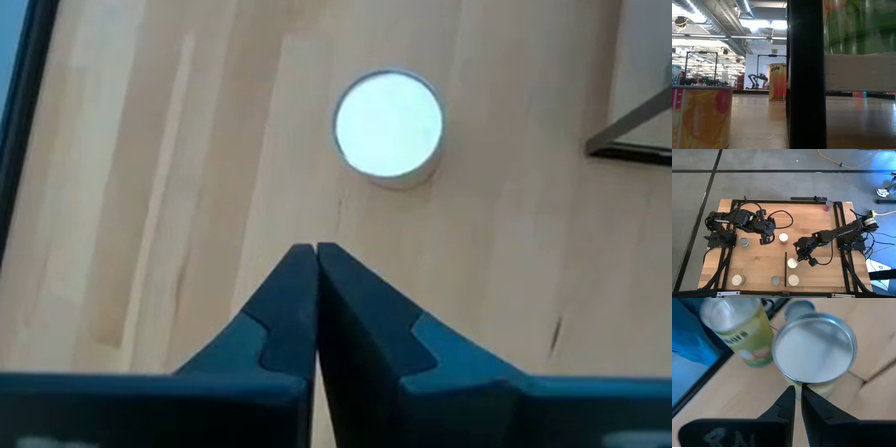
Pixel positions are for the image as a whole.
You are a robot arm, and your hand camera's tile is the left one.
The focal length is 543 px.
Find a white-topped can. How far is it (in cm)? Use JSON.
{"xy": [392, 127], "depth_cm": 33.0}
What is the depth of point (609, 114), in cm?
34.7
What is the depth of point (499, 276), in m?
0.388
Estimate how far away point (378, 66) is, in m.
0.433
